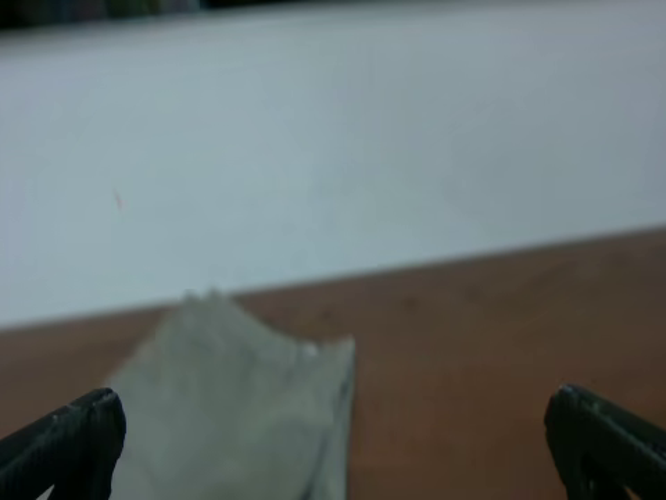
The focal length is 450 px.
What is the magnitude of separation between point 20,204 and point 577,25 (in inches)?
31.20

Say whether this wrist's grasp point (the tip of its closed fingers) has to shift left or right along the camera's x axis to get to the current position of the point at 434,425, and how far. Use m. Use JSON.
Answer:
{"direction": "right", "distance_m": 0.097}

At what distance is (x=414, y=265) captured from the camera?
70.9 centimetres

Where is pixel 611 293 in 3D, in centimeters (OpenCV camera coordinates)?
(36.9, 5.8, 59.0)

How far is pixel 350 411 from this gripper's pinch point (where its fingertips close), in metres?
0.38

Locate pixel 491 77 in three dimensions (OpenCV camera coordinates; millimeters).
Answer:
(220, -238, 618)

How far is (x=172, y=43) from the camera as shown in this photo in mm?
553

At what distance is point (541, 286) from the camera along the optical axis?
2.034ft

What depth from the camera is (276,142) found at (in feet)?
2.01

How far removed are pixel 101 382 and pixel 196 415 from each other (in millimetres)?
195

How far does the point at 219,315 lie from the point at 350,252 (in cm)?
24.5

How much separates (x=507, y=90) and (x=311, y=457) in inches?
21.25

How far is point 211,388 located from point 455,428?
23.6 centimetres

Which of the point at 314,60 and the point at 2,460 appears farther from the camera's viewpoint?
the point at 314,60

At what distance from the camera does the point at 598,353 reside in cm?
49.0

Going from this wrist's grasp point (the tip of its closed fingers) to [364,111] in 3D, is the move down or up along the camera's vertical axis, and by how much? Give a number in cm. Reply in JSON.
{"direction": "up", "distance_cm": 22.2}

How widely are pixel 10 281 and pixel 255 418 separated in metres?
0.47

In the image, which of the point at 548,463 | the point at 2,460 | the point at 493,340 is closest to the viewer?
the point at 2,460

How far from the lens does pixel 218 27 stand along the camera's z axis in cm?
55.3

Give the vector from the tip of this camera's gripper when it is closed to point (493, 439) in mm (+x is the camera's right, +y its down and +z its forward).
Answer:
(146, 138, 311)

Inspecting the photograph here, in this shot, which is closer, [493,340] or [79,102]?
[493,340]

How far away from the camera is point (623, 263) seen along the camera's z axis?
65.5 cm

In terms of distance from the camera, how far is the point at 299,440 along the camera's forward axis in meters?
0.38

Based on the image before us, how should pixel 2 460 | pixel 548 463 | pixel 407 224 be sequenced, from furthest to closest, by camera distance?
pixel 407 224, pixel 548 463, pixel 2 460

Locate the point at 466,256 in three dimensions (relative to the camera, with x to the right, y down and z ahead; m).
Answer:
(0.215, 0.010, 0.721)

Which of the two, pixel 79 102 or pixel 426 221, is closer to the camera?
pixel 79 102

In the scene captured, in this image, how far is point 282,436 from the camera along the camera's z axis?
0.38 metres
